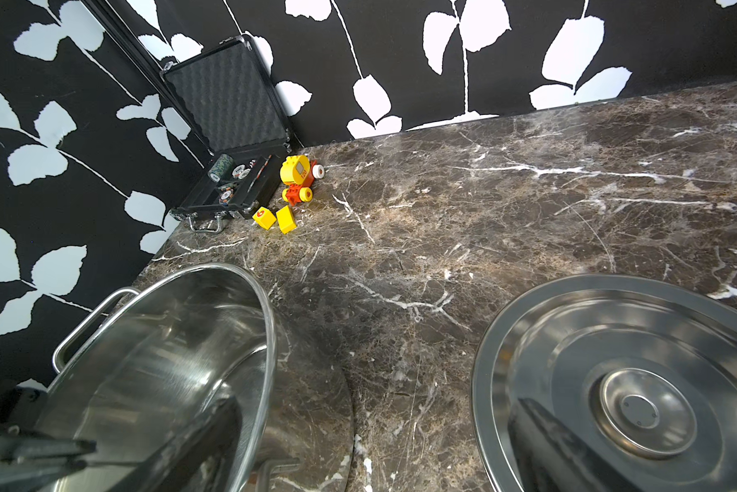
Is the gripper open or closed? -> The gripper is open, with its two dark fingers spread wide apart.
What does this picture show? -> A brown marble-patterned surface holds a large steel pot, a round metal lid, an open black case and some yellow and red toy pieces, with black leaf-patterned wallpaper behind.
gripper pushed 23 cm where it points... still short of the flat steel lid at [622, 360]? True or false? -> False
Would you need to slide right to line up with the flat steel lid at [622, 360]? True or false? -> True
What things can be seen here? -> A steel pot, a round metal lid, an open black case with small items inside, a yellow and red wheeled toy, two small yellow blocks and two dark gripper fingers.
